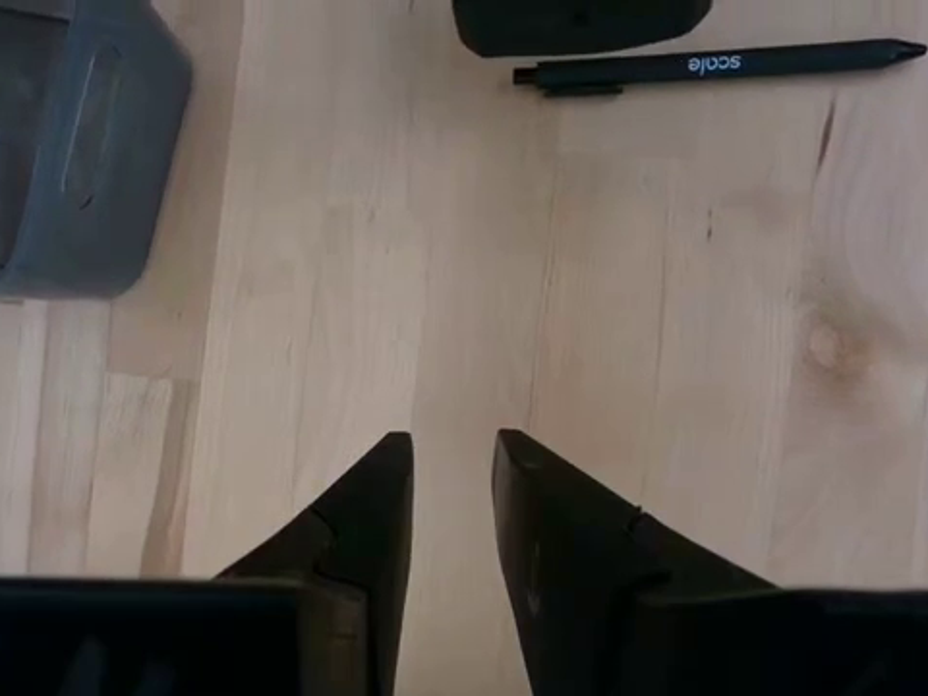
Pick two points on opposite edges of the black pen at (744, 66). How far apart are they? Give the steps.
Real size ≈ 14.4 cm
Opposite edges: (515, 82), (924, 54)
Size in the image = √((924 − 515)² + (82 − 54)²) = 410 px
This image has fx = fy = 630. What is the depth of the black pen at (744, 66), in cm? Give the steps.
Distance = focal length × real size / size in the image = 630 × 14.4 / 410 = 22.1 cm
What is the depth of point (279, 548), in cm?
6.6
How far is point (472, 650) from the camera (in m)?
0.250
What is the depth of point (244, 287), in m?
0.269
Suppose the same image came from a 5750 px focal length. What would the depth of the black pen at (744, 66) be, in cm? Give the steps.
Distance = focal length × real size / size in the image = 5750 × 14.4 / 410 = 202.0 cm
